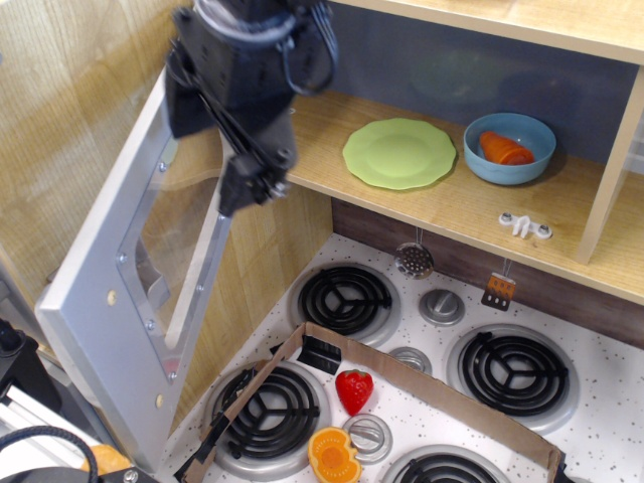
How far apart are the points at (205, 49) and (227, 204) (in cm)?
7.7
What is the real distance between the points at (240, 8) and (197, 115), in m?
0.109
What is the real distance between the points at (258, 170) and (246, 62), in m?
0.049
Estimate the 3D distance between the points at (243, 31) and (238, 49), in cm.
1.0
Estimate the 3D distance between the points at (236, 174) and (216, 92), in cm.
3.7
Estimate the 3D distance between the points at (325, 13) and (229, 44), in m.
0.045
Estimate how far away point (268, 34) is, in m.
0.235
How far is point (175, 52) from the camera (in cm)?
29.8
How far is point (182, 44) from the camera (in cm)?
29.7
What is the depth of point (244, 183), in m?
0.279
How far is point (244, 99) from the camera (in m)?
0.269
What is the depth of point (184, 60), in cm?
29.7
